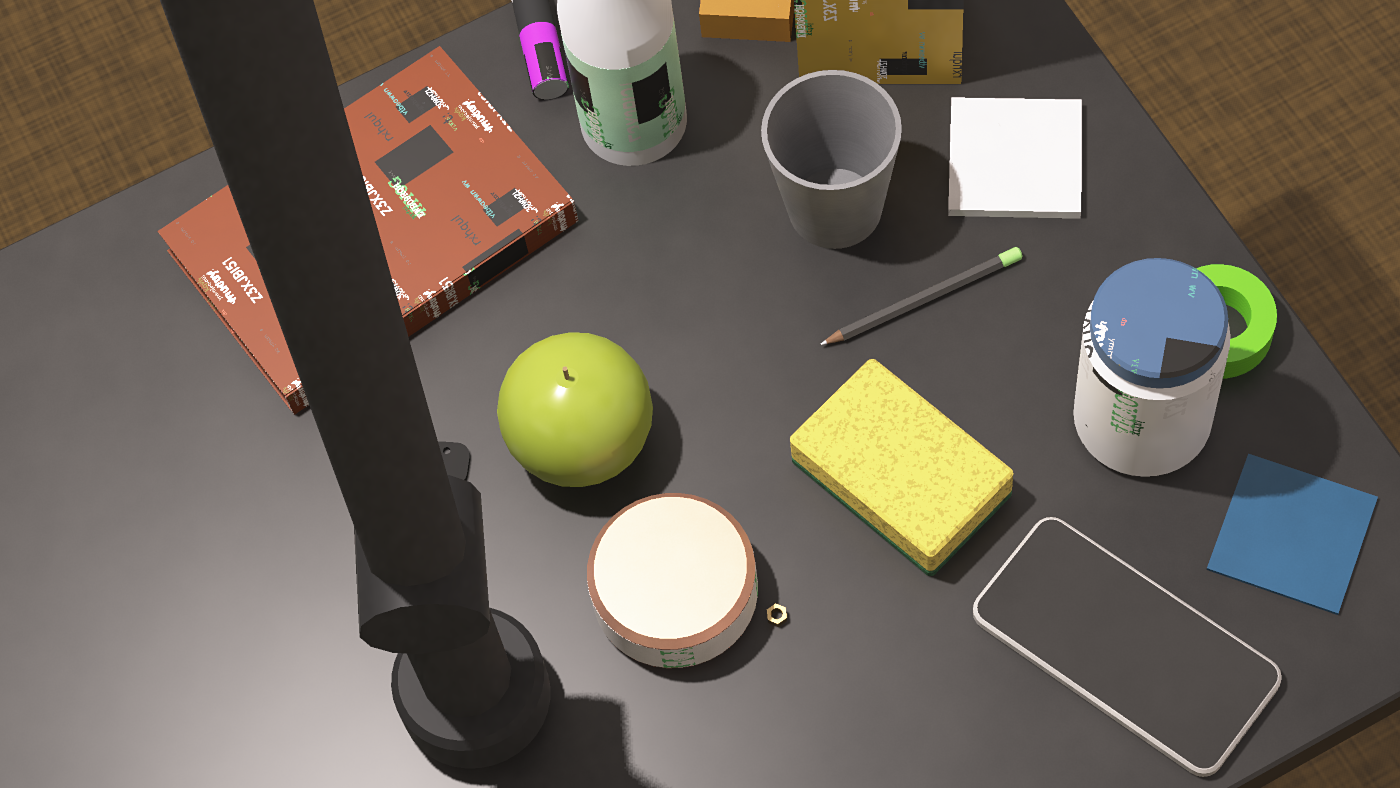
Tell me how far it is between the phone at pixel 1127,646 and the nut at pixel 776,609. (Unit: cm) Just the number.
18
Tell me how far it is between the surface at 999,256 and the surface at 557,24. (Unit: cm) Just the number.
29
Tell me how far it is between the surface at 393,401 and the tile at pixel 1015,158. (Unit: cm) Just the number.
55
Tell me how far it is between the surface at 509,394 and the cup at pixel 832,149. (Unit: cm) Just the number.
24
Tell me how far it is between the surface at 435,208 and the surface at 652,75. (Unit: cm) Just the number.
14
